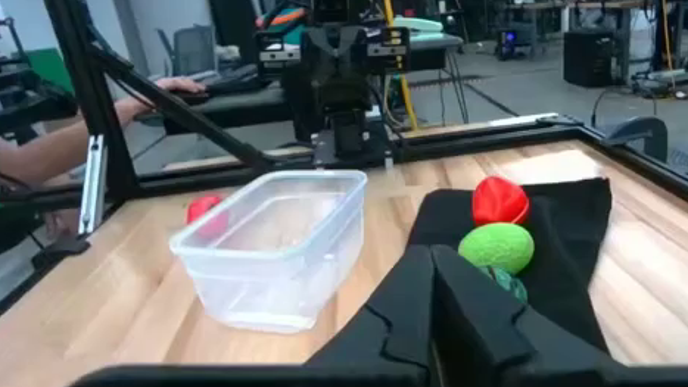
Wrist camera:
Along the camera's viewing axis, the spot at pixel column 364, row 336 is 66 mm out.
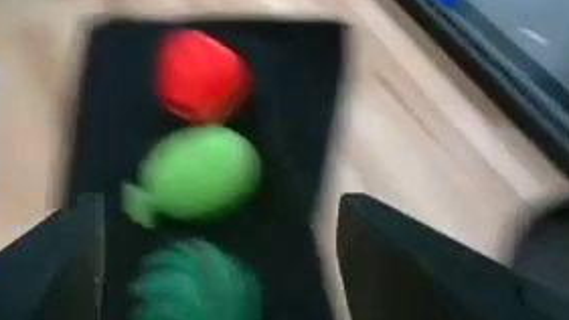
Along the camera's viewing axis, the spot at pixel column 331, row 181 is 448 mm out.
